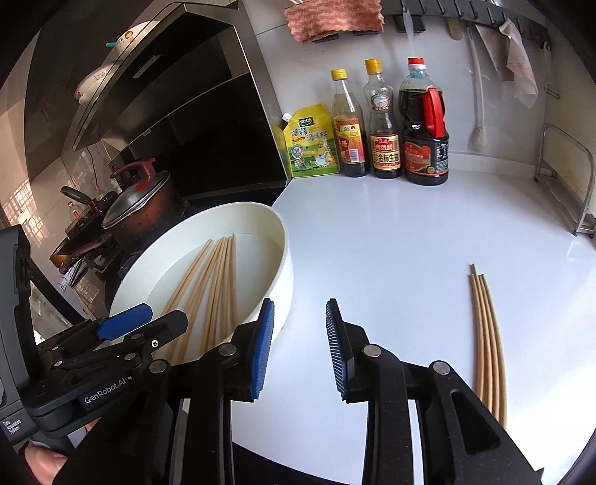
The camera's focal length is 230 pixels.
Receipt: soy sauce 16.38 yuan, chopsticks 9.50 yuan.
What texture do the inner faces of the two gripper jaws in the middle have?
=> Fine ridges
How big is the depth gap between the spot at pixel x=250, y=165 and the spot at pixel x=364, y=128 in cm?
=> 13.4 centimetres.
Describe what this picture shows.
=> A kitchen counter seen from a gripper camera, with wooden sticks like chopsticks in a white basin and on the surface, sauce bottles and a yellow pouch at the back, and pots on the left.
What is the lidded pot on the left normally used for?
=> It is normally used for cooking food on a stove.
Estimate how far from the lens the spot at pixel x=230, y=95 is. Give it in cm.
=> 41.9 centimetres.
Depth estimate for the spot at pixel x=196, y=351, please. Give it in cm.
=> 23.5 centimetres.
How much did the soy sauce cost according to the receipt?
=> The soy sauce cost 16.38 yuan.
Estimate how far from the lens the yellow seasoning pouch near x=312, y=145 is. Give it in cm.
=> 51.1 centimetres.
